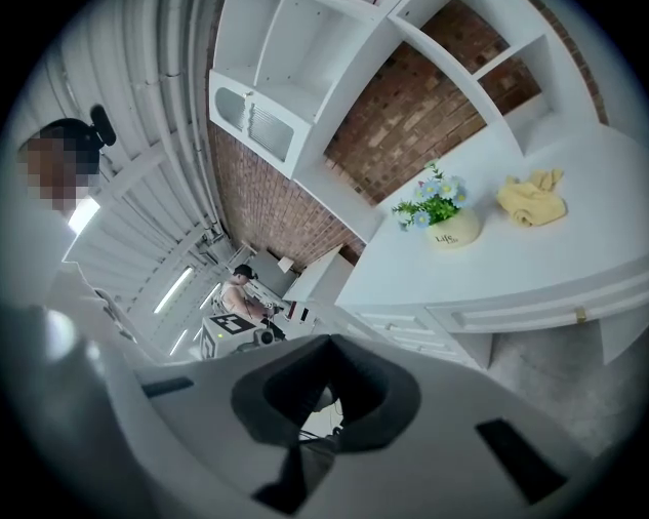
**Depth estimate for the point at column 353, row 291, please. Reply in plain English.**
Estimated at 589 millimeters.

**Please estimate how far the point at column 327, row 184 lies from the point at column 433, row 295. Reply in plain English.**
Estimated: 728 millimeters.

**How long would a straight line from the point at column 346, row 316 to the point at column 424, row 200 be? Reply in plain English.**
About 1090 millimeters, straight-line.

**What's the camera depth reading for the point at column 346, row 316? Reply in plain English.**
Somewhere near 1193 millimeters.

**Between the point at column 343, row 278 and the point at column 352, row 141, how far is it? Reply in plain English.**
Just about 1008 millimeters.

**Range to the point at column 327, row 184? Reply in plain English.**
Close to 784 millimeters.

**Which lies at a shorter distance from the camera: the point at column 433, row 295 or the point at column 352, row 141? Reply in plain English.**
That's the point at column 433, row 295.

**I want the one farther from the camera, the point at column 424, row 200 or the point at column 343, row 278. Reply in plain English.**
The point at column 343, row 278 lies farther out.

